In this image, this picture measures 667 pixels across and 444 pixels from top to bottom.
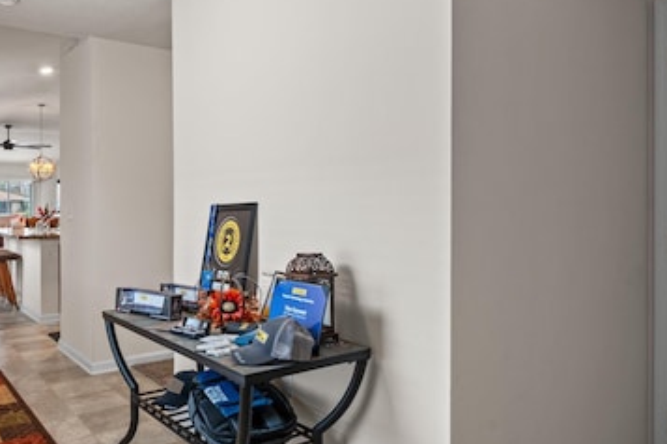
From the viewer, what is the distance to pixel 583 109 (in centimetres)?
234

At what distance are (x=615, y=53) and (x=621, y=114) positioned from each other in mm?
256

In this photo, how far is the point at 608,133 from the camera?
248 cm

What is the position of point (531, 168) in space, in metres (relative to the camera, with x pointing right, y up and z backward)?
(0.68, 0.18, -2.09)

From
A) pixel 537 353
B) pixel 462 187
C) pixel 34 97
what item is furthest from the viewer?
pixel 34 97

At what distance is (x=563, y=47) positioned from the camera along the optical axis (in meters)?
2.24

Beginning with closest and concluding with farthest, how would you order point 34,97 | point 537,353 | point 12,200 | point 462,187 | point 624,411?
point 462,187 < point 537,353 < point 624,411 < point 34,97 < point 12,200

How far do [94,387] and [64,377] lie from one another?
0.35 m

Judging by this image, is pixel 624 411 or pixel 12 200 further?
pixel 12 200

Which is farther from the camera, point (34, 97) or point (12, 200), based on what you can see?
point (12, 200)

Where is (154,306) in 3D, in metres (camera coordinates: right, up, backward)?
(-0.75, -0.35, -2.31)

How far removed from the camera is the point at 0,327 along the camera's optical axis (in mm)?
5495

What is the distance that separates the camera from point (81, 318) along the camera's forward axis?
13.9ft

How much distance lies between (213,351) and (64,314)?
127 inches

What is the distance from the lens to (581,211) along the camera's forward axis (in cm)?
235

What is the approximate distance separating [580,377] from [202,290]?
1.55 meters

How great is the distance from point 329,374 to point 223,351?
53 centimetres

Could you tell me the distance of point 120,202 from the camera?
4.19 metres

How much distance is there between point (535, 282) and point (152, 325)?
4.72 feet

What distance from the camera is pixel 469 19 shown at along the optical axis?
1845 mm

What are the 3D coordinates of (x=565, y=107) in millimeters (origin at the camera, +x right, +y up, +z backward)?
(848, 428, -2250)

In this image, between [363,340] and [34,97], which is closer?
[363,340]

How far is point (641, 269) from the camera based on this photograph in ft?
8.94
